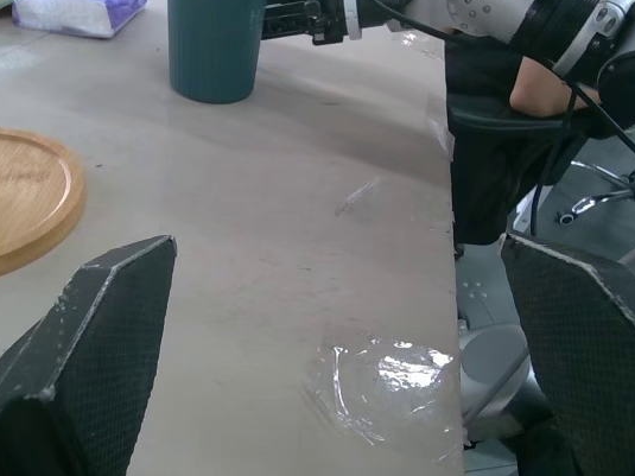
Along the viewing direction, how far away is the spot at pixel [378, 259] (cm)? Roughly is fine. Just the number.
Answer: 28
The spot at pixel [514, 181] to the spot at pixel [113, 266], how far (cm)? Roughly is fine. Just the number.
Answer: 87
i need the depth for the spot at pixel [582, 461]
I need it in cm. Roughly is fine. Just the number.
Answer: 7
Estimate depth: the spot at pixel [229, 268]. I need it in cm. Roughly is fine. Just the number.
Answer: 25
